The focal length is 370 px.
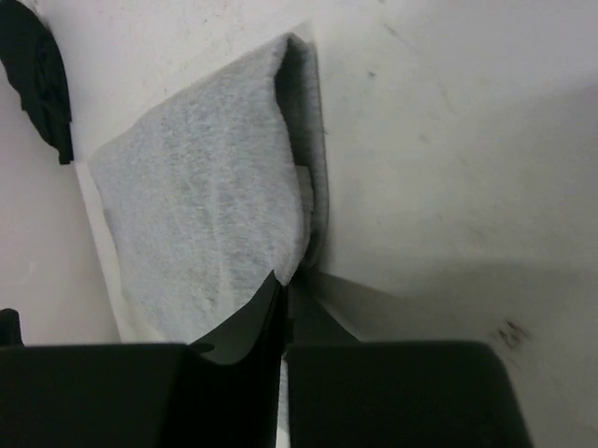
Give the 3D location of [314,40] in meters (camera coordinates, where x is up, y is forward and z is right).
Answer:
(0.058, 0.114, 0.004)

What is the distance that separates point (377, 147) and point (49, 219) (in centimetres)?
75.6

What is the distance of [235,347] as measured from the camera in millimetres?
73

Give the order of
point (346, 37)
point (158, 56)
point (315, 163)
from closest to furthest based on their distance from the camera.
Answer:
point (346, 37)
point (315, 163)
point (158, 56)

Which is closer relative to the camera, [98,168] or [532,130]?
[532,130]

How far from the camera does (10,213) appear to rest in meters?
0.65

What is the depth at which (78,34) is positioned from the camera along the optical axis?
362mm

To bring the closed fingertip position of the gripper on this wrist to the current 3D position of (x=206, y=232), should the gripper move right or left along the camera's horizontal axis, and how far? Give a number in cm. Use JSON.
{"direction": "left", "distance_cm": 4.5}

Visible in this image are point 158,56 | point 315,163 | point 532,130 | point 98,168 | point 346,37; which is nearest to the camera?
point 532,130

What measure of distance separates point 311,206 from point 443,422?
0.330 ft

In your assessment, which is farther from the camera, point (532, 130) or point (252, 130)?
point (252, 130)

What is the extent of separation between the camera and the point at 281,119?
0.12m

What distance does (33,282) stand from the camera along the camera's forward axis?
2.174 ft

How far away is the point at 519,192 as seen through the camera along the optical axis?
77mm

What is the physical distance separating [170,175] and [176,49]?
0.07 metres

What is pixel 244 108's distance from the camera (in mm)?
136

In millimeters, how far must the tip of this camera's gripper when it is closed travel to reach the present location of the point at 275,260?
9

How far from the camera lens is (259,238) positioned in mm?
152

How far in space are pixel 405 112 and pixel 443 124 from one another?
11mm

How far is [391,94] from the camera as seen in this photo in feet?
0.32

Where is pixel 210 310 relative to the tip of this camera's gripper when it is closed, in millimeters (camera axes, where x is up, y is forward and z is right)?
(-29, 66, -48)

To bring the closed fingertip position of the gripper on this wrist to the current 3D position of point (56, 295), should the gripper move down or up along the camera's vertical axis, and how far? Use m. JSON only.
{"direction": "down", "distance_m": 0.109}

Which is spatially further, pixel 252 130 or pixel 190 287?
pixel 190 287

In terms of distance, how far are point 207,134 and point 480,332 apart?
0.13m

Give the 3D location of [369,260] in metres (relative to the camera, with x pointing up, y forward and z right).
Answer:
(-0.011, 0.117, 0.022)

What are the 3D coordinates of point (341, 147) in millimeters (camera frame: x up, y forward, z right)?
(25, 115, 13)

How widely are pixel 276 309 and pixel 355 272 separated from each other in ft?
0.12
